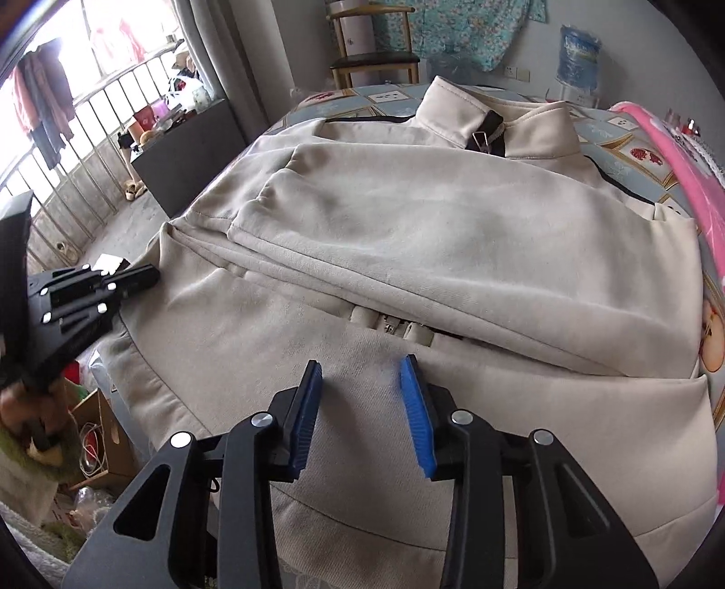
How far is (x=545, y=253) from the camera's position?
144mm

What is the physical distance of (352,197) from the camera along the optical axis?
0.206m

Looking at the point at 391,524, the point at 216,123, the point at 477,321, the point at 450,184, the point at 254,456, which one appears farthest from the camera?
the point at 216,123

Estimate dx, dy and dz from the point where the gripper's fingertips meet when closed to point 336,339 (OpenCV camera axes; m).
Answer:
(-0.012, -0.017, 0.007)

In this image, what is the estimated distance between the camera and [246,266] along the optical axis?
0.580ft

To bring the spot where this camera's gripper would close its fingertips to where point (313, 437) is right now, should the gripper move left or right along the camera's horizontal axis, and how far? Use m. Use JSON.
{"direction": "left", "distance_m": 0.021}

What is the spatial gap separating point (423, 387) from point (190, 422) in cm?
12.3

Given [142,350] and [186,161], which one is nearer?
[142,350]

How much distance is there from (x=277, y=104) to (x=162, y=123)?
28.37 inches

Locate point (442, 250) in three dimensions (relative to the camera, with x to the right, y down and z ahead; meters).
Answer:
(0.049, -0.029, 0.157)

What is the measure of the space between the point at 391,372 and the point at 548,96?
2.010 m

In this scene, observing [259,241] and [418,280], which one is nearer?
[418,280]

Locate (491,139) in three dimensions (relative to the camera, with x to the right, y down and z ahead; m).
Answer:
(0.133, -0.161, 0.223)

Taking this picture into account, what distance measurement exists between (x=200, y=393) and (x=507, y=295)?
16.8cm

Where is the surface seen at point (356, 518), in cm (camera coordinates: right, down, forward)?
(-0.1, 8.9, 8.8)

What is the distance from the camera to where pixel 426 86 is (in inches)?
15.59

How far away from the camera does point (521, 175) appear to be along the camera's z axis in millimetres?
175

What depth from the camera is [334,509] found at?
91 mm

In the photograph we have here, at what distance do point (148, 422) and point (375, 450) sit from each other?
0.134 metres

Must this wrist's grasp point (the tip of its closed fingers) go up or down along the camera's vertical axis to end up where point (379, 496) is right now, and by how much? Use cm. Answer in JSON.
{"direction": "down", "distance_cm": 4.3}

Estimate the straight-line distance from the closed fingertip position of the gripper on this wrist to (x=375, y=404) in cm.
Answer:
1.8

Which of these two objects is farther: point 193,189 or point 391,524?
point 193,189

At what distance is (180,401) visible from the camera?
12.9 cm

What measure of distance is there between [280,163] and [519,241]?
0.213m

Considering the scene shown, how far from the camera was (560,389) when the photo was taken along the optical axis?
10.0cm

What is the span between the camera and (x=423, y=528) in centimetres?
8.2

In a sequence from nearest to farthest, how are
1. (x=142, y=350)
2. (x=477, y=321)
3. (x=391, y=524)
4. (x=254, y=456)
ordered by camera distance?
(x=254, y=456)
(x=391, y=524)
(x=477, y=321)
(x=142, y=350)
